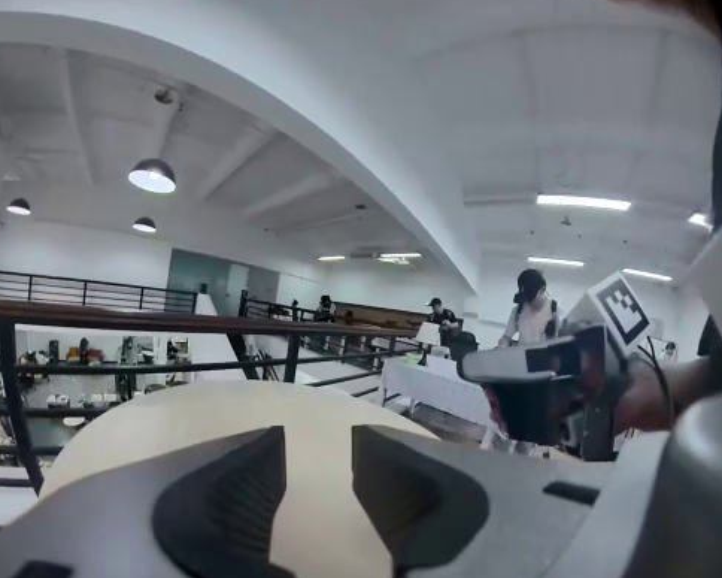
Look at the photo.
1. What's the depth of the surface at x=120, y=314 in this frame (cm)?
53
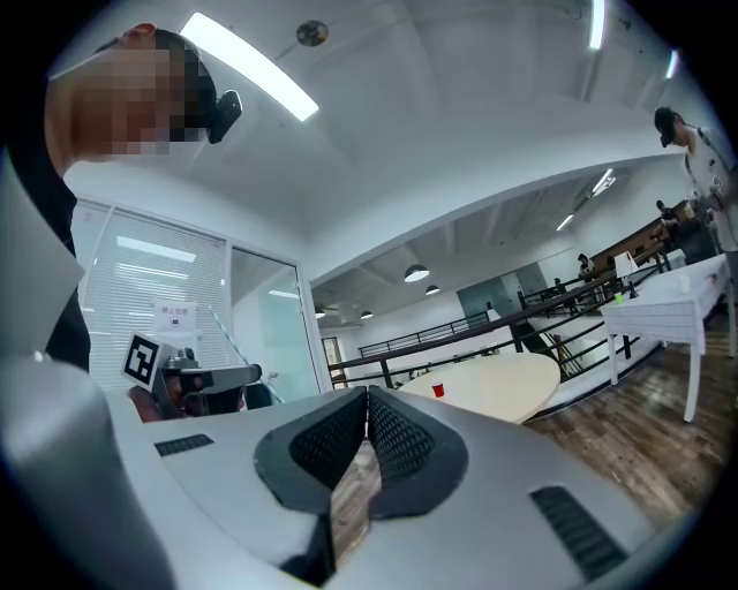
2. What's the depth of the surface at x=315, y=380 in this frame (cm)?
186
